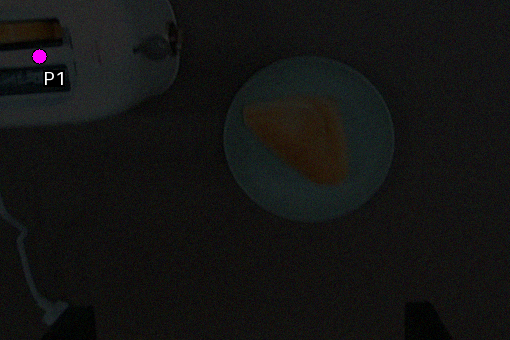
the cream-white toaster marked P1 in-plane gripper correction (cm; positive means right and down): [-21.3, -7.0]
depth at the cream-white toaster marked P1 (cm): 46.4
